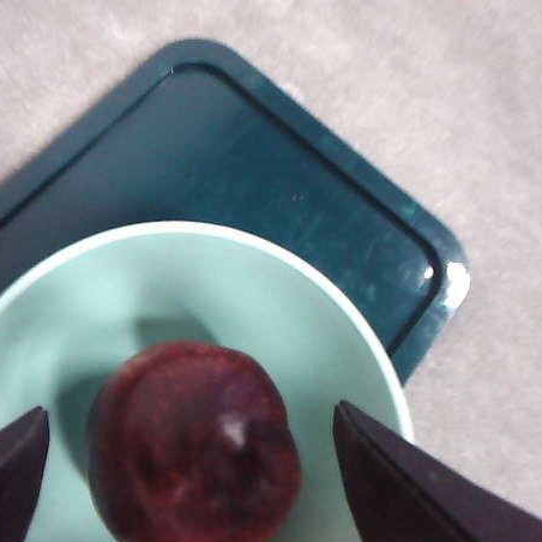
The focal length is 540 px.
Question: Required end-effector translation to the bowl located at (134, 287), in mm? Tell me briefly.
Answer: Shift 20 mm left, 10 mm up and 58 mm forward.

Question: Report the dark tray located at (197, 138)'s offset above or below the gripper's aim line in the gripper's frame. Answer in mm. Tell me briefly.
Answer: Go 50 mm up.

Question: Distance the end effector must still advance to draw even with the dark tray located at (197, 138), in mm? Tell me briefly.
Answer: That'd be 129 mm.

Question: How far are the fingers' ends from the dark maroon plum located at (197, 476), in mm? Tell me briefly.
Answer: roughly 17 mm

